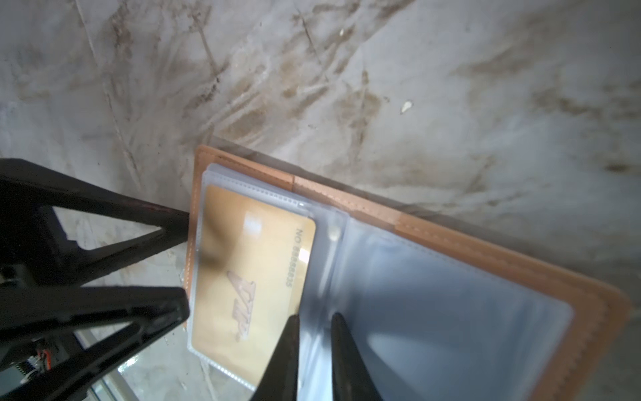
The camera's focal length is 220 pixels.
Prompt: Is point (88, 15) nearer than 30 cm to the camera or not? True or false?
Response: True

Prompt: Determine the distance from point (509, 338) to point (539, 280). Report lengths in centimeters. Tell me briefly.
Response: Measured in 3D, the distance from point (509, 338) to point (539, 280) is 1.9 cm.

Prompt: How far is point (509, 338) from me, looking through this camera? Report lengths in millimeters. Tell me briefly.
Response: Point (509, 338) is at a depth of 69 mm.

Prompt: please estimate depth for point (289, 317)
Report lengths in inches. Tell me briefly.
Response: In this image, the depth of point (289, 317) is roughly 3.6 in.

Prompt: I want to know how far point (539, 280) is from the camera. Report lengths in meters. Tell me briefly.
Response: From the viewpoint of this photo, point (539, 280) is 0.066 m away.

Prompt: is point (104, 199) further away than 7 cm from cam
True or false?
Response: True

